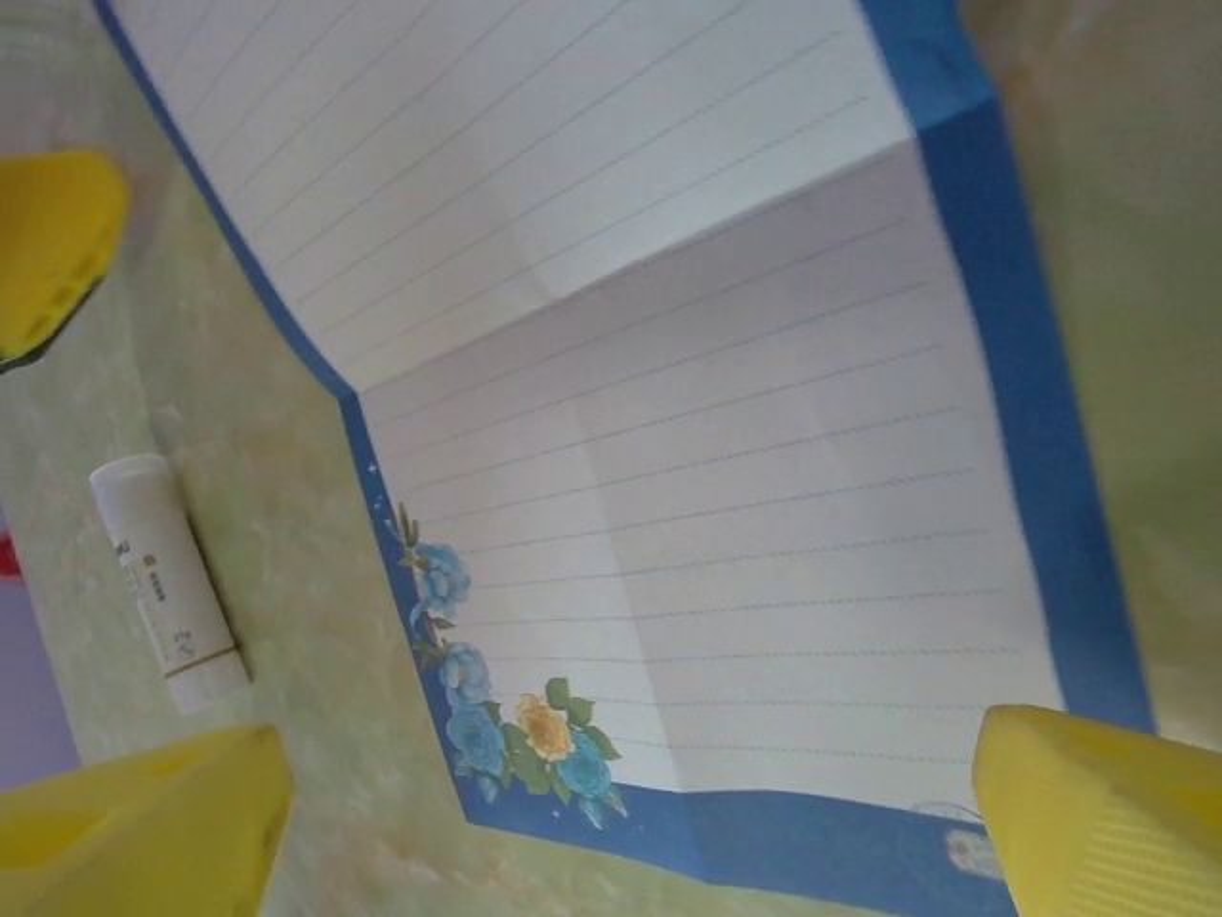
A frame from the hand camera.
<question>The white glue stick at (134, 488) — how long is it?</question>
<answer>Roughly 9.6 centimeters at its longest.</answer>
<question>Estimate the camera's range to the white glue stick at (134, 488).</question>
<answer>It's about 27.5 centimeters away.</answer>
